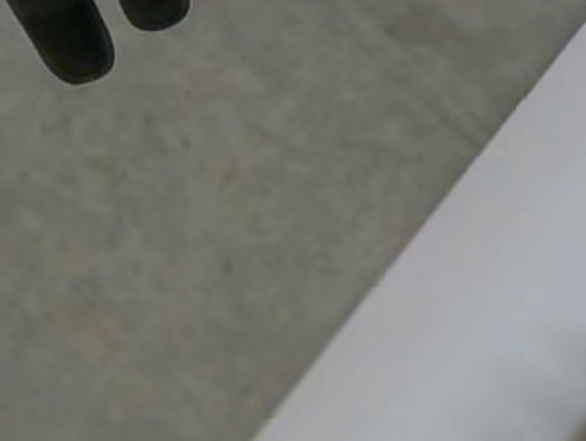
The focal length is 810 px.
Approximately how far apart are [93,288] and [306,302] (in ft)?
0.52

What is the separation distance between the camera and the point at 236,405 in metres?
0.63

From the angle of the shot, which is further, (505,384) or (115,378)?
(115,378)

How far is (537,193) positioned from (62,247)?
340mm

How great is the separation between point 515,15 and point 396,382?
0.34 meters

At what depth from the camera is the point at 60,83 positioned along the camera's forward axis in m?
0.60

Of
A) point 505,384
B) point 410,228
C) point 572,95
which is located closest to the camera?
point 505,384

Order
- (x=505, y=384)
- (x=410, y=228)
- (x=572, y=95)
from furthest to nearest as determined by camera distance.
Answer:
(x=410, y=228) > (x=572, y=95) > (x=505, y=384)

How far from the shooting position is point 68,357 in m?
0.61

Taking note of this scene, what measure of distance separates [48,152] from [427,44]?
0.29 metres

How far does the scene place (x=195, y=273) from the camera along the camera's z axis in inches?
24.44

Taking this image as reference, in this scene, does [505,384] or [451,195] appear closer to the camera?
[505,384]

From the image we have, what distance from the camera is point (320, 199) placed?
0.63 m

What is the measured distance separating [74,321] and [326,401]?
0.20 m

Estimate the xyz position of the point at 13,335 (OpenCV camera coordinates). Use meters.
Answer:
(-0.200, 0.084, 0.605)

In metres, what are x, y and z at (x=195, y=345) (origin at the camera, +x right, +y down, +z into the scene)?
(-0.073, 0.096, 0.625)

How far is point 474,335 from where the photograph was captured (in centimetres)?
41.8

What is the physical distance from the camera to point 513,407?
1.114ft

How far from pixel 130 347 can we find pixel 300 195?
171 mm

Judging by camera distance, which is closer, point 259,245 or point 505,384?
point 505,384

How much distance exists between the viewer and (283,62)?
617 millimetres

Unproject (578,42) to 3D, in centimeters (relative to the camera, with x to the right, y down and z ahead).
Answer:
(22.6, -14.2, 62.1)

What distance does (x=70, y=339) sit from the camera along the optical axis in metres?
0.61
